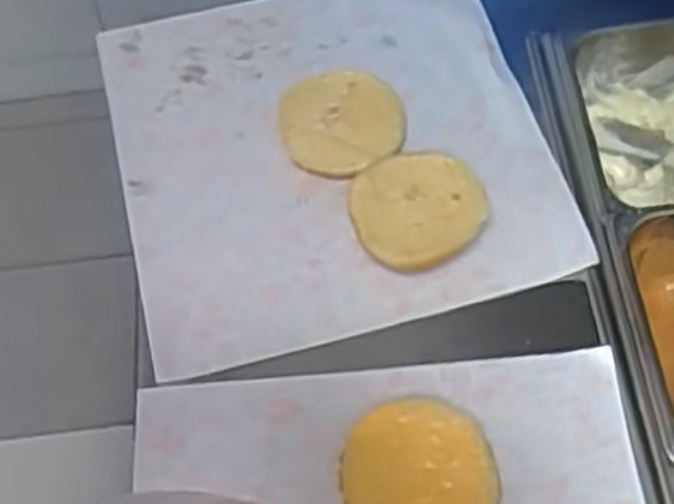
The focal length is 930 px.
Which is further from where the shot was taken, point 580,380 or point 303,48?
point 303,48

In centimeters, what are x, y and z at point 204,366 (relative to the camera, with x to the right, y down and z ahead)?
(-8.5, 7.4, 60.5)

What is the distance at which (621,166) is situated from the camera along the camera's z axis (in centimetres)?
71.3

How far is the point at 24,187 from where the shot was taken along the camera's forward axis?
5.742ft

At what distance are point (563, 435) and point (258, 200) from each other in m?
0.262

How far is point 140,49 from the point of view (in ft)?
2.353

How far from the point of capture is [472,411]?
587 mm

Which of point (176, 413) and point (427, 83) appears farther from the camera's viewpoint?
point (427, 83)

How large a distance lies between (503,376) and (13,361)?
3.520 ft

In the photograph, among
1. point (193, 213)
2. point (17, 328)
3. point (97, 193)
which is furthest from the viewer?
point (97, 193)

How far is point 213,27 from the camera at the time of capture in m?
0.725

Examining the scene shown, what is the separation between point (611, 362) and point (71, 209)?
135.8 cm

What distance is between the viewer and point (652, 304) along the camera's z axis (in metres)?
0.668

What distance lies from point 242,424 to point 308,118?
0.734 ft

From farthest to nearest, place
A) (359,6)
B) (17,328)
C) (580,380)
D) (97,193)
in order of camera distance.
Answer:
(97,193) > (17,328) > (359,6) > (580,380)

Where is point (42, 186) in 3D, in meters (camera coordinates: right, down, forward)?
(-0.546, -0.122, 1.746)

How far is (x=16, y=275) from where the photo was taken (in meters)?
1.520

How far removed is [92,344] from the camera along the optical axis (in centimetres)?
145.5

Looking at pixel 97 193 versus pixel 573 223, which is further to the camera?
pixel 97 193

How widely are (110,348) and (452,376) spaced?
3.124 ft

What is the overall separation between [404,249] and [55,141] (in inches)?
49.30

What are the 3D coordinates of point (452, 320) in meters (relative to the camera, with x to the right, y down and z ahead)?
(0.076, 0.045, 0.614)

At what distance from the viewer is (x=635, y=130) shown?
0.730 meters
